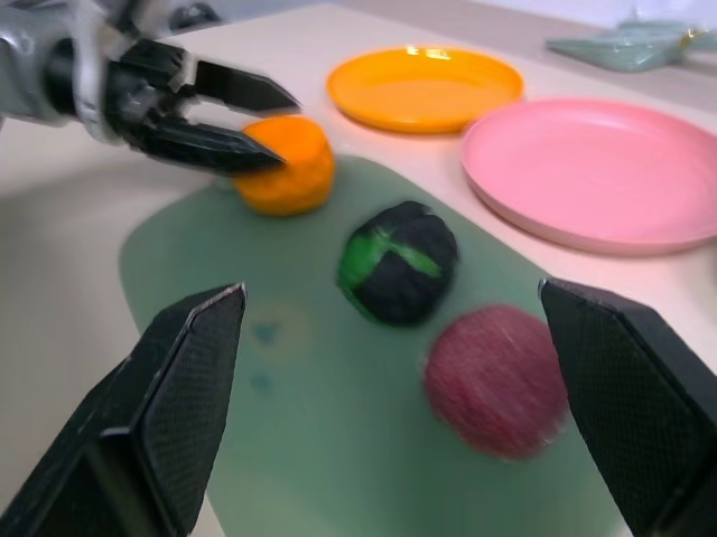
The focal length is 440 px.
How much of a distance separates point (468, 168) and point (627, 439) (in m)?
0.285

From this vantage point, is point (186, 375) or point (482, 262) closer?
point (186, 375)

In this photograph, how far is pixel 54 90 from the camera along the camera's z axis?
0.245m

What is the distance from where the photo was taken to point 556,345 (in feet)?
0.310

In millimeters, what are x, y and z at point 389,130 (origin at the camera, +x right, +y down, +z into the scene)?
(34, -128, 411)

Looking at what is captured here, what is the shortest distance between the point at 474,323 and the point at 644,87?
424 mm

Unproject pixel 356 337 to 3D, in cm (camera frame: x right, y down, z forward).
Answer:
(0.2, 3.7, 23.6)

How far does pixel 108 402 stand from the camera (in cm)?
5.9

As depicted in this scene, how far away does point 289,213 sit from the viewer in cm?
30.3

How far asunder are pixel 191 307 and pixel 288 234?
22.6cm

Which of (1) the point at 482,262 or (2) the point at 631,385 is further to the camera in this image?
(1) the point at 482,262

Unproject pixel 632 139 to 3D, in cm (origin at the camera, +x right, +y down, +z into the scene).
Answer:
(22.7, -10.5, 35.7)

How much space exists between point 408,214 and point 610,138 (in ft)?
0.816

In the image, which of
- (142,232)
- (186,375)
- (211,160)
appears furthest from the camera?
(142,232)

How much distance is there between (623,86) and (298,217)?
378 mm

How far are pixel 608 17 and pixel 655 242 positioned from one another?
51.1cm

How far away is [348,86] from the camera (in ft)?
1.579

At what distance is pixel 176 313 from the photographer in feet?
0.247

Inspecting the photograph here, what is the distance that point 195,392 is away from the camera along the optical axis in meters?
0.071

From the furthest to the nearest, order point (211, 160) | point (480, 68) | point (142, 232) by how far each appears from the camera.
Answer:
point (480, 68) → point (142, 232) → point (211, 160)

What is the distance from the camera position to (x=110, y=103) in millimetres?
245

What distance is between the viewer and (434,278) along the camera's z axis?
206 millimetres

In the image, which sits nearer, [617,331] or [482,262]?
[617,331]
